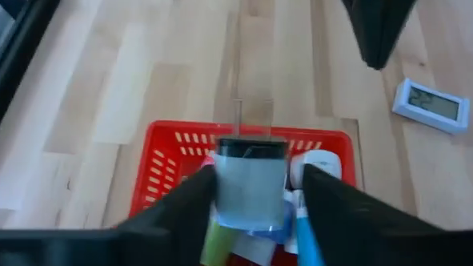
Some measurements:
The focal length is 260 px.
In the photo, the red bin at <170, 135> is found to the left of the gripper.
